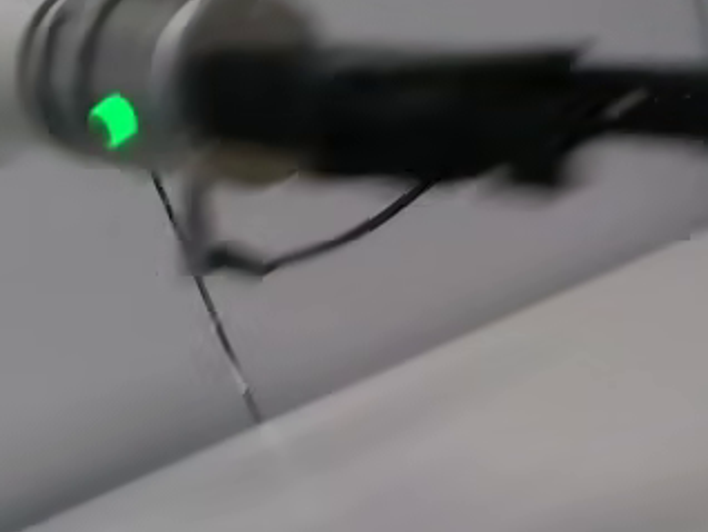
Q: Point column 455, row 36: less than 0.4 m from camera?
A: No.
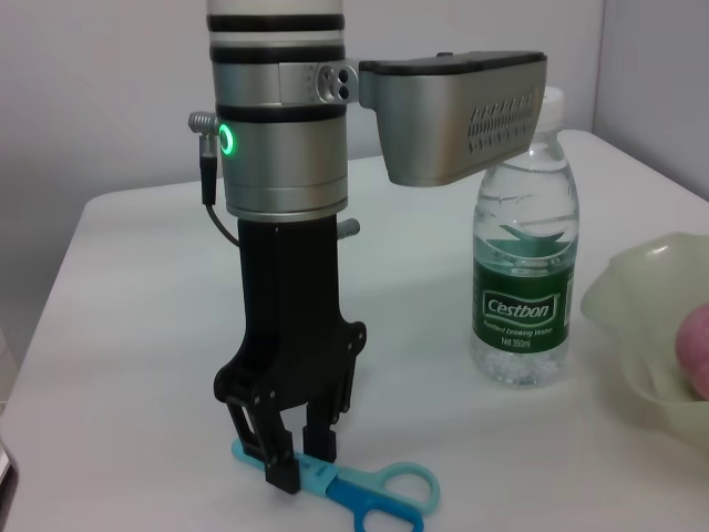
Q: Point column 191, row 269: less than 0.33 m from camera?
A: No.
